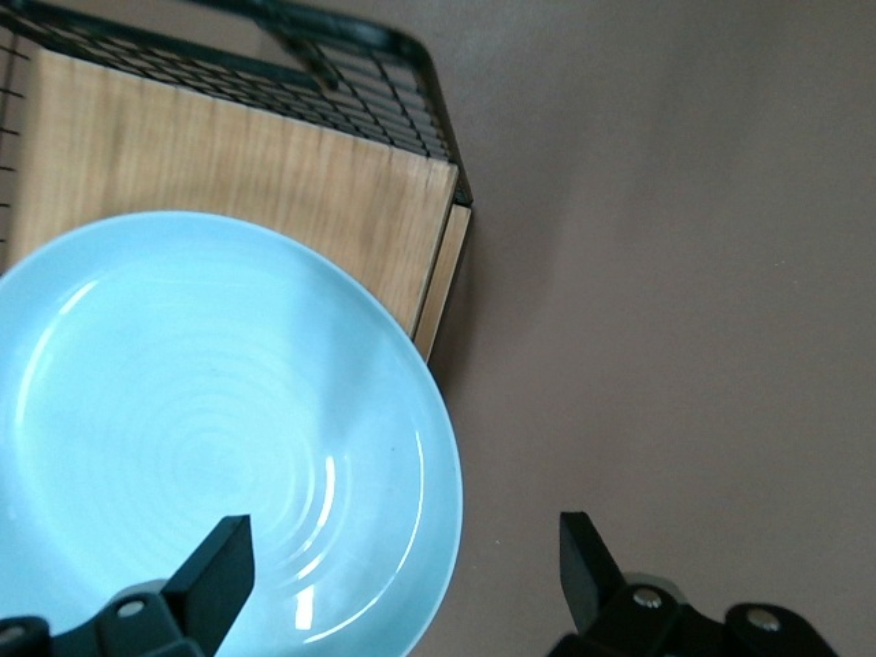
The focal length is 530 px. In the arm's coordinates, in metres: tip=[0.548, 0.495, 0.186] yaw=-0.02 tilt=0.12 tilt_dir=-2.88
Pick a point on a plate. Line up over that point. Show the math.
Plate: pixel (179, 411)
Where the gripper would land: (414, 500)
Gap right in the picture ≈ -0.084 m
Gap up in the picture ≈ 0.028 m
Picture right, in the arm's axes = (cos(yaw), sin(yaw)) = (cos(-0.02), sin(-0.02)) = (1.000, -0.020)
Picture up, in the arm's axes = (-sin(yaw), cos(yaw)) = (0.020, 1.000)
Move = gap right × picture right + gap up × picture up = -0.084 × (1.000, -0.020) + 0.028 × (0.020, 1.000) = (-0.083, 0.030) m
New position = tip + move = (0.548, 0.495) + (-0.083, 0.030) = (0.465, 0.525) m
Length of the move = √((-0.083)² + 0.030²) = 0.088 m
Lined up to begin with (within 0.02 m)? 0.088 ≥ 0.02, so no
